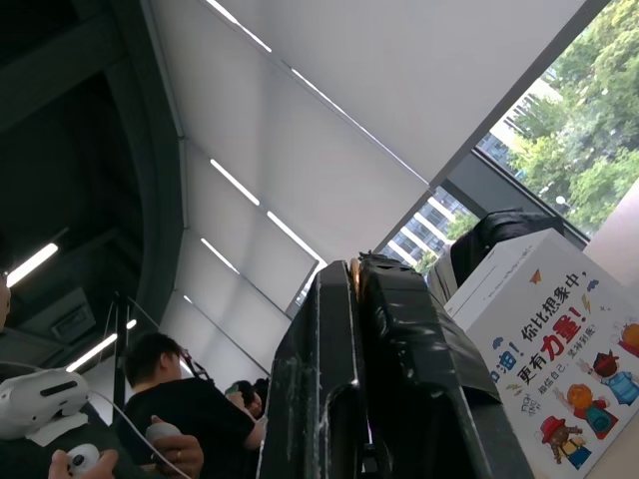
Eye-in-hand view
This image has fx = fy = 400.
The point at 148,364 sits 1.16 metres from the camera.
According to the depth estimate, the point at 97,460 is 0.41 metres from the camera.
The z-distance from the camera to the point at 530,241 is 0.36 metres.
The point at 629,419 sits 0.32 metres from the camera.
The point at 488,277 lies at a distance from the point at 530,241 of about 0.05 metres.
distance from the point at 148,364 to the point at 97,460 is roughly 0.81 metres
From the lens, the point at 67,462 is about 0.40 metres away.
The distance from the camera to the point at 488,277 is 0.39 metres.
